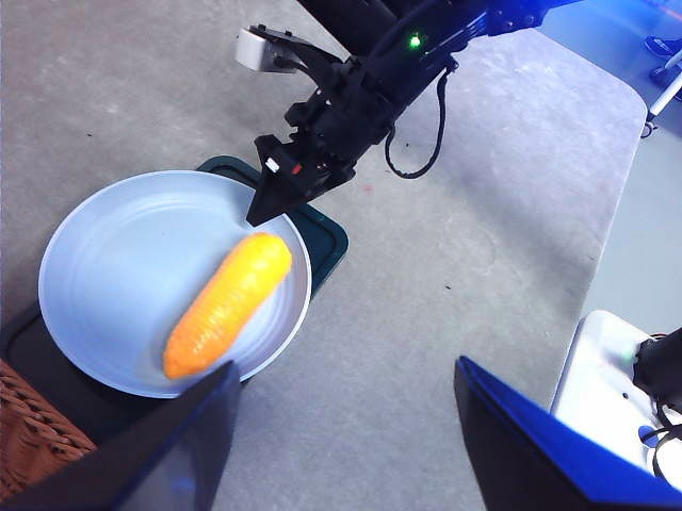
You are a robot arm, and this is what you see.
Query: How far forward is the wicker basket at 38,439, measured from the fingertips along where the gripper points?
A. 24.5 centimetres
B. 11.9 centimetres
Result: B. 11.9 centimetres
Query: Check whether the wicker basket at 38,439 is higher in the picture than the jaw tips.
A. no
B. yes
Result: A. no
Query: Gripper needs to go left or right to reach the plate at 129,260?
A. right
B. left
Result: B. left
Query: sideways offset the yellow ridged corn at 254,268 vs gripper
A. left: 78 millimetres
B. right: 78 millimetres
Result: A. left: 78 millimetres
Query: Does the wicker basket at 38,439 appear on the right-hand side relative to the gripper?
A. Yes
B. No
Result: B. No
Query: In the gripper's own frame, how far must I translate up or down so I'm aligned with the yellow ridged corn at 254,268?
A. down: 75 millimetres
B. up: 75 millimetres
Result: A. down: 75 millimetres
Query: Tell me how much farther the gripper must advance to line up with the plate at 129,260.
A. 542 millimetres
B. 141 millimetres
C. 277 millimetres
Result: C. 277 millimetres
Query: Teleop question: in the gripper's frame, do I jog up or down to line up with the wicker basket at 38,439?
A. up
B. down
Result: B. down
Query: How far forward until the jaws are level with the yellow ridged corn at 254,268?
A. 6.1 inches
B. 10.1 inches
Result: B. 10.1 inches
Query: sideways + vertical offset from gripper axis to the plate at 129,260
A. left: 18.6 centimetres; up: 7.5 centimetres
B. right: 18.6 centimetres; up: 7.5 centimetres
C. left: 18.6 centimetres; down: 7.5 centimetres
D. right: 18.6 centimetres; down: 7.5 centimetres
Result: C. left: 18.6 centimetres; down: 7.5 centimetres
